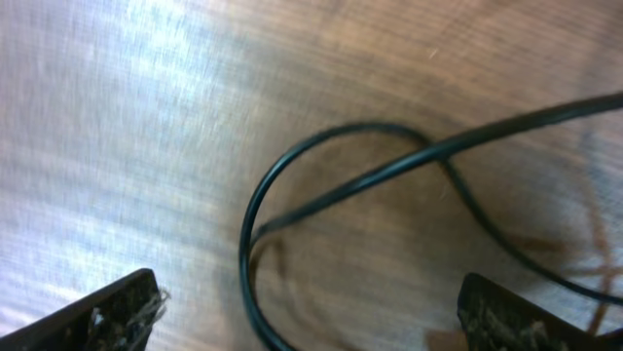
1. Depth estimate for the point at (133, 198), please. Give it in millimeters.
123 mm
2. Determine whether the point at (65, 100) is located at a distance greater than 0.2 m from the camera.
no
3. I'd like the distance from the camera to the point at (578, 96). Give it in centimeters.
11.5 cm
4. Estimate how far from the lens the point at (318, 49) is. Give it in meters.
0.114 m
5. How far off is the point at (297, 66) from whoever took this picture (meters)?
0.115 m
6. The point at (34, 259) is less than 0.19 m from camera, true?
yes
